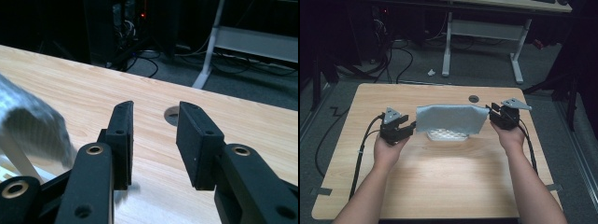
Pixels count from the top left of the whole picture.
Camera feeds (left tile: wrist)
Query: Work out how far the spot at (240,186) is from the camera's viewpoint. Report lengths in cm.
Result: The spot at (240,186) sits about 5.8 cm away.
Query: Work out how far the spot at (75,29) is from the camera's viewpoint. Report lengths in cm.
Result: The spot at (75,29) sits about 139.8 cm away.
Query: Work out how far the spot at (229,201) is from the camera's viewpoint. Report lengths in cm.
Result: The spot at (229,201) sits about 6.9 cm away.
Query: Work out how far the spot at (170,196) is from the camera's viewpoint. Report lengths in cm.
Result: The spot at (170,196) sits about 22.1 cm away.
Query: Work out how far the spot at (209,197) is from the camera's viewpoint. Report lengths in cm.
Result: The spot at (209,197) sits about 22.2 cm away.
Query: Work out how far the spot at (215,150) is from the camera's viewpoint. Report lengths in cm.
Result: The spot at (215,150) sits about 7.7 cm away.
